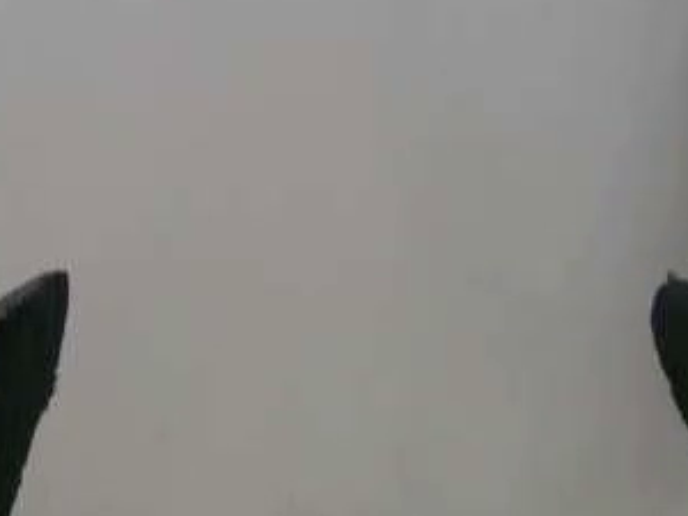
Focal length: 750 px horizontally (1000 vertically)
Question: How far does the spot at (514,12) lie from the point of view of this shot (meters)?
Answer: 0.428 m.

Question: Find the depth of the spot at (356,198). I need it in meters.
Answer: 0.457 m.

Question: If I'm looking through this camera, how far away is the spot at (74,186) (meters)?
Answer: 0.462 m.

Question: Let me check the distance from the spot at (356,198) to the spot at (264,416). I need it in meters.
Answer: 0.128 m.

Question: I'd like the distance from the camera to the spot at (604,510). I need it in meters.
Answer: 0.499 m.

